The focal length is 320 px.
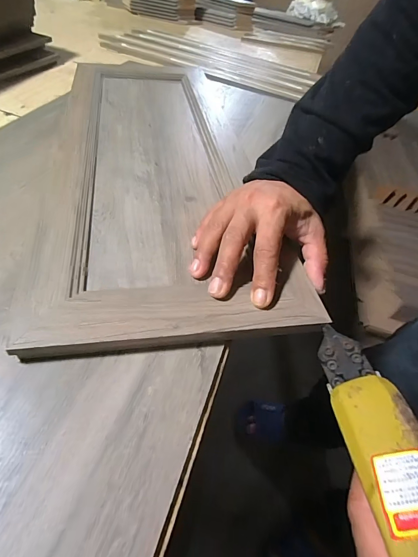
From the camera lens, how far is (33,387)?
21.5cm

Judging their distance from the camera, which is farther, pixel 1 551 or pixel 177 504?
pixel 177 504

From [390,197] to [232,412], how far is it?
1067 mm

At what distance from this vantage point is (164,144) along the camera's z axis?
391mm

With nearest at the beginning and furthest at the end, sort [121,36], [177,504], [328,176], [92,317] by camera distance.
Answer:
[177,504], [92,317], [328,176], [121,36]

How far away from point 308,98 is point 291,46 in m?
0.697

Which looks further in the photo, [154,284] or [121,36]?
[121,36]

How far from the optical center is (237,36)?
0.800 metres

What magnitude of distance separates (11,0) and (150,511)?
0.679 m

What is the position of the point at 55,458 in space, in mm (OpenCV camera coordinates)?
(-89, 99, 195)

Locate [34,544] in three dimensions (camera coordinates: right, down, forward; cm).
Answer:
(-8.7, 12.5, 17.4)

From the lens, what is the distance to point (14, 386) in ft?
0.701

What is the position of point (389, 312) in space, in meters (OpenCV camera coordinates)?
(0.580, 0.088, 1.153)

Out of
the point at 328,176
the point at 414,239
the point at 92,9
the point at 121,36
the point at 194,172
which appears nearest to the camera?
the point at 328,176

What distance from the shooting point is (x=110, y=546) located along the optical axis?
0.596 ft

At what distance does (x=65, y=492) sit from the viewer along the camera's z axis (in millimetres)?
187

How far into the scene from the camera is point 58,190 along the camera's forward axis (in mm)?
300

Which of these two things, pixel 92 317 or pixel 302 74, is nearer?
pixel 92 317

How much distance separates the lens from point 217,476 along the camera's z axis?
36.16 inches

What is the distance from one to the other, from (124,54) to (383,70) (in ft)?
1.860

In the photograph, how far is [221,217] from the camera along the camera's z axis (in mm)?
278

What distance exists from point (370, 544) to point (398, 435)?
56 millimetres

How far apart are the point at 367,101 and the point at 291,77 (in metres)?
0.449
